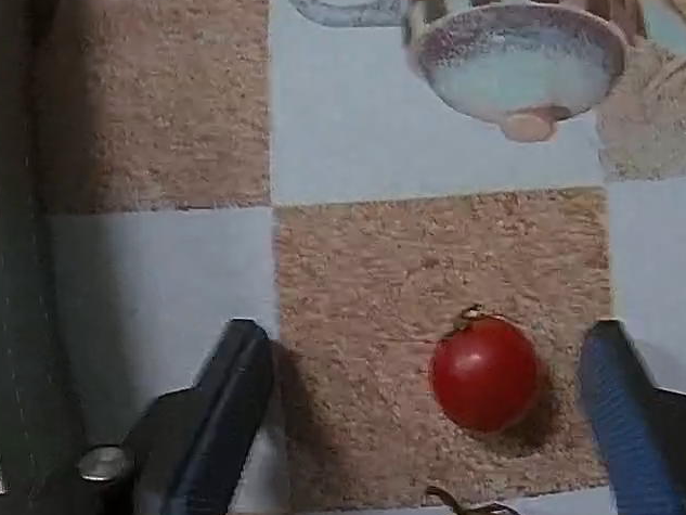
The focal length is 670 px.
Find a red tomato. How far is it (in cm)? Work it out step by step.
Location: (487, 371)
Edge pixels: (449, 418), (521, 331)
Size in pixels = √((521 - 449)² + (418 - 331)²) = 113 px
Real size ≈ 2.0 cm
Distance from the camera = focal length · real size / size in pixels = 670 · 2.0 / 113 = 11.9 cm
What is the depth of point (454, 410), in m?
0.112
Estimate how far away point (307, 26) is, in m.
0.135
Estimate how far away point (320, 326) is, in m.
0.126
